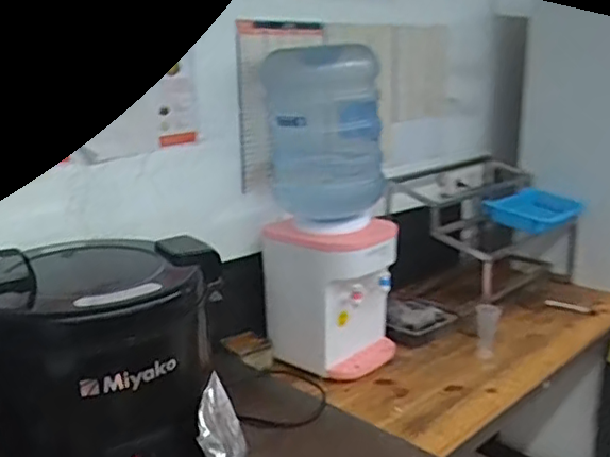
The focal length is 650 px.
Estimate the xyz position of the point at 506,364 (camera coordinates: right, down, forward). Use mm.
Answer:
(524, 352, 1681)

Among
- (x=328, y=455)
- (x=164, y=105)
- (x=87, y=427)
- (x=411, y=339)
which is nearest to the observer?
(x=87, y=427)

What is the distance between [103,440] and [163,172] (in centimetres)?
64.9

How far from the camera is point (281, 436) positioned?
1179 mm

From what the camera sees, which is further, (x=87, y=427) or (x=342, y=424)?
(x=342, y=424)

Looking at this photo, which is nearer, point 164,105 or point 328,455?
point 328,455

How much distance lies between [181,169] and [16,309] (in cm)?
60.0

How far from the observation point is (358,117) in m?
1.483

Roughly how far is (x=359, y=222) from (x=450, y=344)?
0.396m

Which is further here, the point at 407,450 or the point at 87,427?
the point at 407,450

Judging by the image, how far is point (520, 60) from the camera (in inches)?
95.93

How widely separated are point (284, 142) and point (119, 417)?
0.736m

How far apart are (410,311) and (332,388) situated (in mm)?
360

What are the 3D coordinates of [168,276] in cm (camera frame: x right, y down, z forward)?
(-23.0, 8.2, 109.0)

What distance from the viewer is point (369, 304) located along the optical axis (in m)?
1.569

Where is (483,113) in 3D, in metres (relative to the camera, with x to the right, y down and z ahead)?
(0.664, -0.430, 2.412)

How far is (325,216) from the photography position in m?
1.584

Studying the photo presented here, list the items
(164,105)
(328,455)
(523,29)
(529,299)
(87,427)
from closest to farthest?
(87,427) < (328,455) < (164,105) < (529,299) < (523,29)

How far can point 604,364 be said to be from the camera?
2.010m

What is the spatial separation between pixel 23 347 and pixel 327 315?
734 mm

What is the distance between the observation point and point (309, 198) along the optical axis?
1.566 meters

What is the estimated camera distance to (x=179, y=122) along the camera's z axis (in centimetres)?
145.2

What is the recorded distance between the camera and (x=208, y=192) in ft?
5.101
